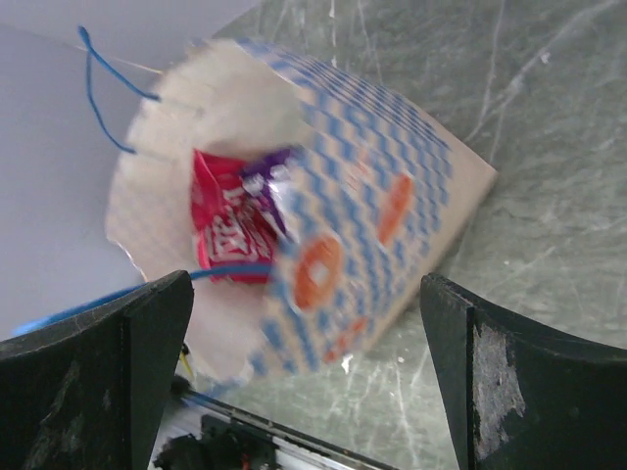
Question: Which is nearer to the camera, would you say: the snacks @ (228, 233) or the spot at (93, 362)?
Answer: the spot at (93, 362)

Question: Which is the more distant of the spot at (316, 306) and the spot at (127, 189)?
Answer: the spot at (127, 189)

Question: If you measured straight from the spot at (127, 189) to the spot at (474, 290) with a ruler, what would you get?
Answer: 36.6 cm

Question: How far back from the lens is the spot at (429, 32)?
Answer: 45.2 cm

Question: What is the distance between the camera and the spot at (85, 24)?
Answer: 71.8 cm

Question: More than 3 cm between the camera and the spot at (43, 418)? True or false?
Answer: true

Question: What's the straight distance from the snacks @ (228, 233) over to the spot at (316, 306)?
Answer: 17.0 cm

